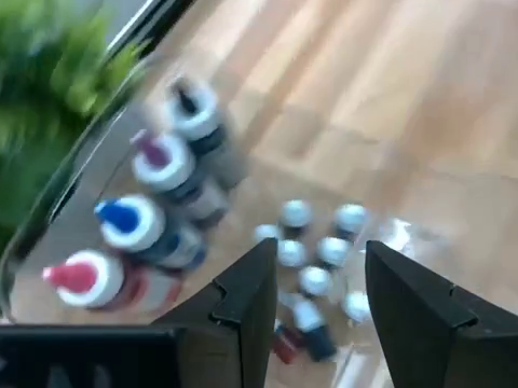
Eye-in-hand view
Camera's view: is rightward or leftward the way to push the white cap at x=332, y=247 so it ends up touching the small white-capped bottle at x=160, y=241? leftward
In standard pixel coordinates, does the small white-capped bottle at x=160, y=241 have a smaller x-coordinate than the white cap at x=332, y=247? yes
